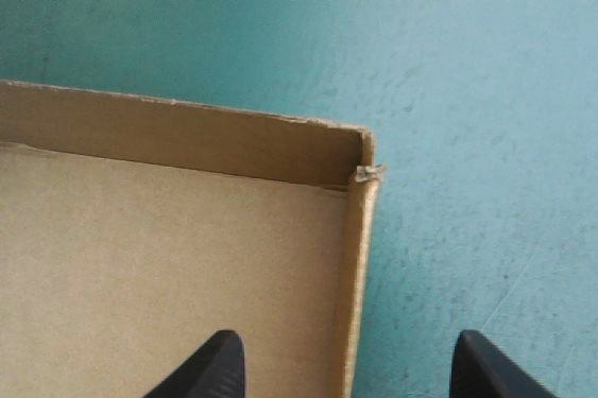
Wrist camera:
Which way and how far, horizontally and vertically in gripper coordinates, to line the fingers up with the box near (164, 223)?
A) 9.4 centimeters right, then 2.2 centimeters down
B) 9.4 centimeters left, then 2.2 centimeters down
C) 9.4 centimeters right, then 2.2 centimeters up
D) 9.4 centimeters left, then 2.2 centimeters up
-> B
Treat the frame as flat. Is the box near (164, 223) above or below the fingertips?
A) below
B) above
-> B
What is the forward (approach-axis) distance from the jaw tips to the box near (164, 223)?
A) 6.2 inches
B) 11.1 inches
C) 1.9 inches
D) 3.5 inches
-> A
